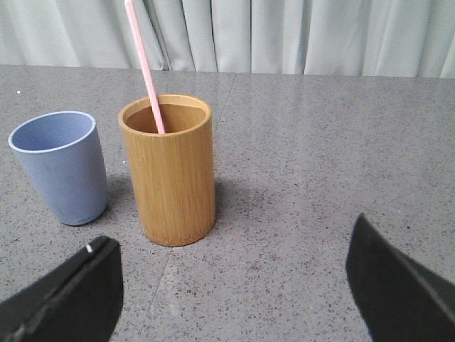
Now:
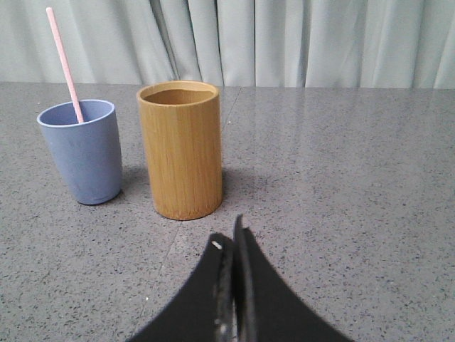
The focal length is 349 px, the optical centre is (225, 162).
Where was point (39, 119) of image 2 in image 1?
[11, 140]
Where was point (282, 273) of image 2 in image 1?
[279, 315]
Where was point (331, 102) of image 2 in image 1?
[332, 94]
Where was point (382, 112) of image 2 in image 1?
[386, 107]
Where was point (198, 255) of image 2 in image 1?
[190, 292]
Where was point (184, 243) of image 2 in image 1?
[174, 276]
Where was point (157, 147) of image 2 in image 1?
[143, 176]
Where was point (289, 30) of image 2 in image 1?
[289, 12]
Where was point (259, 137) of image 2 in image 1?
[255, 139]
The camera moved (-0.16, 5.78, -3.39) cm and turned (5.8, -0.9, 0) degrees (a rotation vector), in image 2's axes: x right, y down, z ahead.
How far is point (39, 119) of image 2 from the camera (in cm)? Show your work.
In image 1: (11, 140)
Lens distortion: small
Corrected for the turn = (11, 140) rotated by (-5.8, 0.9, 0) degrees = (19, 175)
Parallax in y = 175 - 119 = 56 px
Pixels from centre = 175 - 162 = 13 px
Depth = (focal length * move down - pixels from centre * move ahead) / parallax = (349 * 5.78 - 13 * (-3.39)) / 56 = (2017.22 - (-44.07)) / 56 = 2061.29 / 56 = 36.8 cm
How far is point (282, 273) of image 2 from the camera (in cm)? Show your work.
In image 1: (279, 315)
Lens distortion: small
Corrected for the turn = (279, 315) rotated by (-5.8, 0.9, 0) degrees = (288, 360)
Parallax in y = 360 - 273 = 87 px
Pixels from centre = 360 - 162 = 198 px
Depth = (focal length * move down - pixels from centre * move ahead) / parallax = (349 * 5.78 - 198 * (-3.39)) / 87 = (2017.22 - (-671.22)) / 87 = 2688.44 / 87 = 30.9 cm
